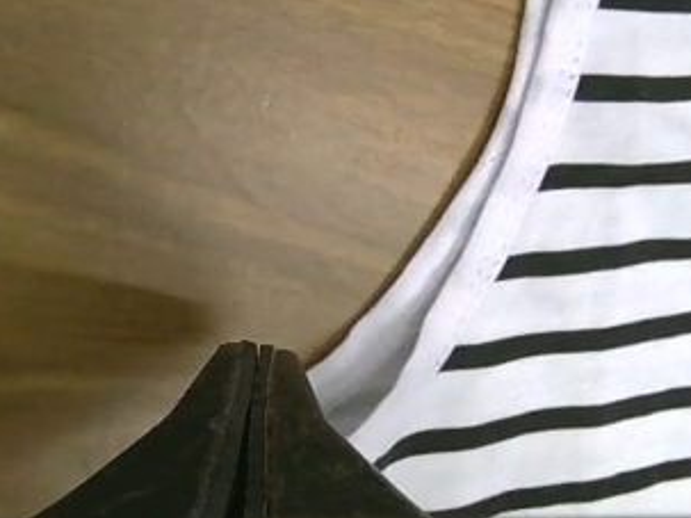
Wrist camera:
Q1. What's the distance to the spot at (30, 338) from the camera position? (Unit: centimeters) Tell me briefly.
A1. The spot at (30, 338) has a depth from the camera of 14.7 centimeters.

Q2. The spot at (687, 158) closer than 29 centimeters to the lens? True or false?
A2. true

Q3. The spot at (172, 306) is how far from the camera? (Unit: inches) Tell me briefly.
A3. Measured from the camera, the spot at (172, 306) is 6.2 inches away.

